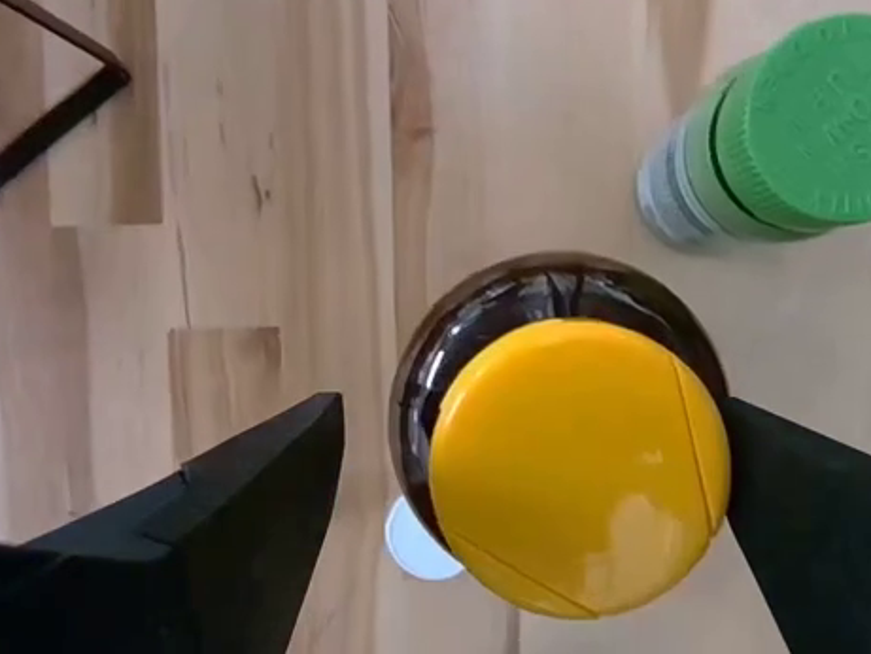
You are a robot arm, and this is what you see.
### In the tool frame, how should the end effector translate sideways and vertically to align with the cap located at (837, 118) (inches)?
right: 2.6, up: 2.0

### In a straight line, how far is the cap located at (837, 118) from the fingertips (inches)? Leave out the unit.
3.7

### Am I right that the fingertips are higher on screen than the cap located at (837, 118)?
no

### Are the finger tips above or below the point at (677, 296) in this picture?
below

